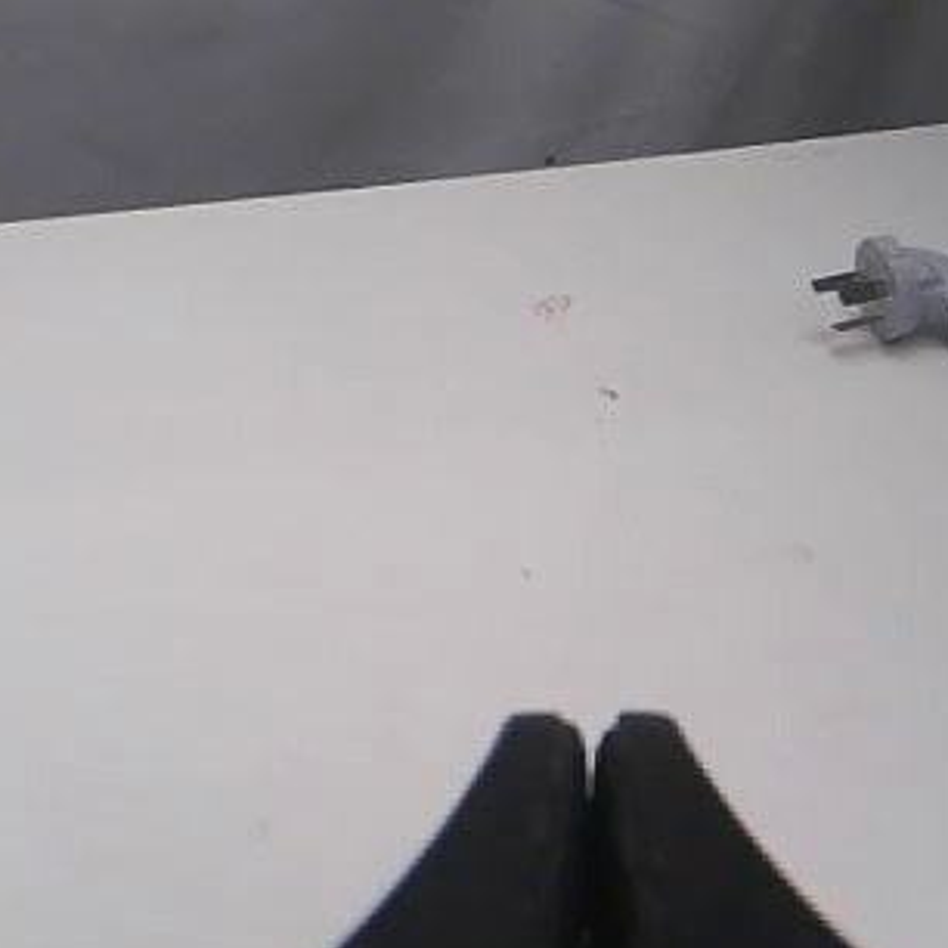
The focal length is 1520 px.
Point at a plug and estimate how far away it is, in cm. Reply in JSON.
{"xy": [903, 292], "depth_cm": 51.5}
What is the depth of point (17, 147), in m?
0.919
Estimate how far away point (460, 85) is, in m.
0.944
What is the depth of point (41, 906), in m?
0.344
